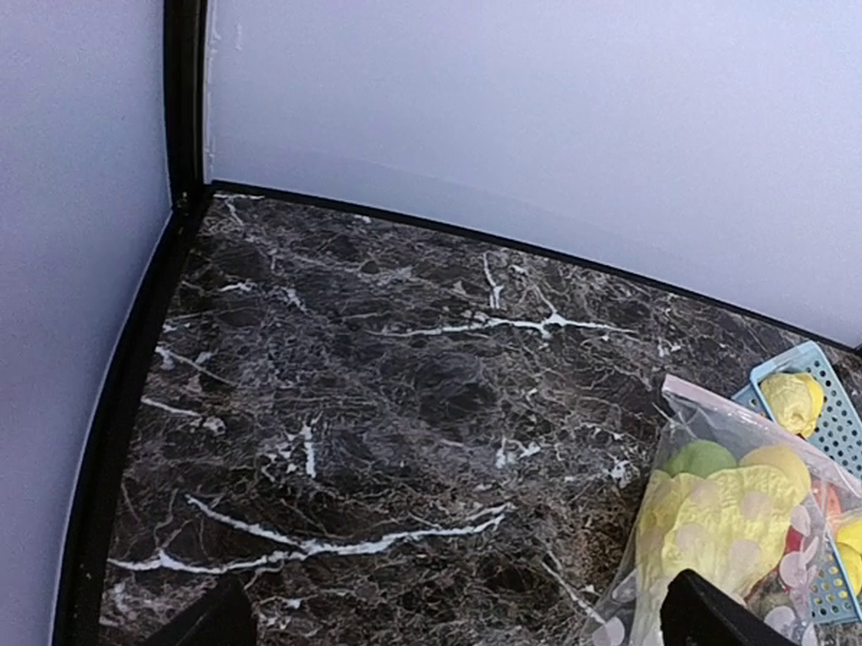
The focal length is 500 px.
the round yellow fruit located at [780, 457] side relative to gripper (left/right): right
the round yellow fruit located at [780, 457] distance along gripper axis: 21 cm
